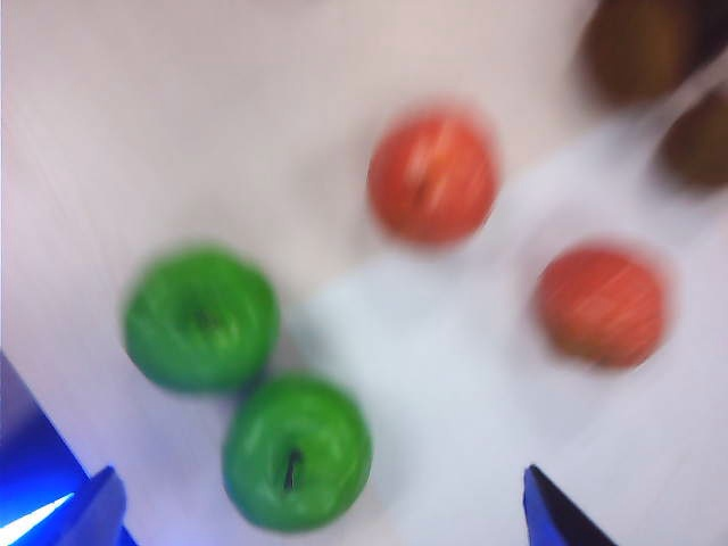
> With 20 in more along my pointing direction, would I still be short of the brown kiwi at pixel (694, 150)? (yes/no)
no
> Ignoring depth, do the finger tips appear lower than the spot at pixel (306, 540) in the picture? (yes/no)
No.
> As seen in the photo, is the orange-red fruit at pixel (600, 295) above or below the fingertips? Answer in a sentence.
The orange-red fruit at pixel (600, 295) appears above the fingertips in the photo.
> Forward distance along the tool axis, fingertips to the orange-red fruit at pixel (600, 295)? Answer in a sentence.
Looking down the gripper's axis, the fingertips are behind the orange-red fruit at pixel (600, 295) by 0.175 m.
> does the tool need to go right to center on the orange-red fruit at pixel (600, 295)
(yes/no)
yes
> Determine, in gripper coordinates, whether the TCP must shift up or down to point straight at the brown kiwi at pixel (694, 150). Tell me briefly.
You'd move down.
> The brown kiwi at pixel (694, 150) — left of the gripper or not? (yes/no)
no
